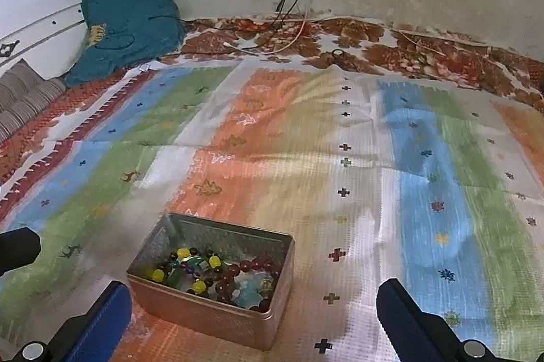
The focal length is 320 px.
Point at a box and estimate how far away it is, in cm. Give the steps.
Location: (232, 243)
Edges: (196, 331), (222, 222)
Apparent size = √((222 - 196)² + (331 - 222)²) = 112 px
Actual size ≈ 11.3 cm
Depth = focal length × actual size / apparent size = 320 × 11.3 / 112 = 32.3 cm
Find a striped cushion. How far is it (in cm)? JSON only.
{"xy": [17, 82], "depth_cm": 71.8}
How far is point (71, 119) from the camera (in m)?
0.676
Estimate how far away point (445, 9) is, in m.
0.803
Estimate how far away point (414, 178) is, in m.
0.434
